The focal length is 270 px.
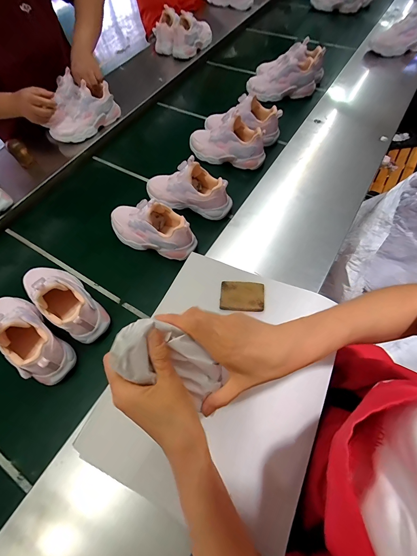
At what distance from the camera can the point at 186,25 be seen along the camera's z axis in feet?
3.208

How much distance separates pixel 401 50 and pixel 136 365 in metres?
1.230

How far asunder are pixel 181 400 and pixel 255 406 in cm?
17.1

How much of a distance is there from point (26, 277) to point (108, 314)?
0.189 m

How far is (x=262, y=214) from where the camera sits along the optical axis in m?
0.619

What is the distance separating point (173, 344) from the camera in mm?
276

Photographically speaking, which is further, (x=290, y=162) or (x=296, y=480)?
(x=290, y=162)

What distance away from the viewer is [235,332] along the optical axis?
29.6cm

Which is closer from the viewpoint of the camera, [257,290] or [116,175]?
[257,290]

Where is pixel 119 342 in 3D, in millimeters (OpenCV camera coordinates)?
(-80, 58, 246)

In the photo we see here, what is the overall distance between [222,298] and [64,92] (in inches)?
31.26

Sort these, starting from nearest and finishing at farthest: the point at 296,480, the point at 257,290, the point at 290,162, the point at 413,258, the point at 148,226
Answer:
the point at 296,480, the point at 257,290, the point at 148,226, the point at 290,162, the point at 413,258

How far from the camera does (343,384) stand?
46.3 cm

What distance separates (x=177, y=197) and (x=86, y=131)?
39.3 cm

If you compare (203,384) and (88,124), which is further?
(88,124)

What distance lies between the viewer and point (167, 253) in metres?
0.596

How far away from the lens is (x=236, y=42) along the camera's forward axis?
1.292 metres

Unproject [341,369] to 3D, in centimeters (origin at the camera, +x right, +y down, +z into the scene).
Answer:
(23.9, 16.4, 48.9)

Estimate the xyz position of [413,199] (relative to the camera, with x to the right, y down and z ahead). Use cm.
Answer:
(58.0, -22.2, 77.1)

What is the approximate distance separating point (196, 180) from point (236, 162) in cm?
14.7

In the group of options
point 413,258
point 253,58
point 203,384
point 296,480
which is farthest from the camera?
point 253,58

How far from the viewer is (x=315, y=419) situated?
387mm

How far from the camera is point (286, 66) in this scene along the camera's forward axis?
0.816 metres
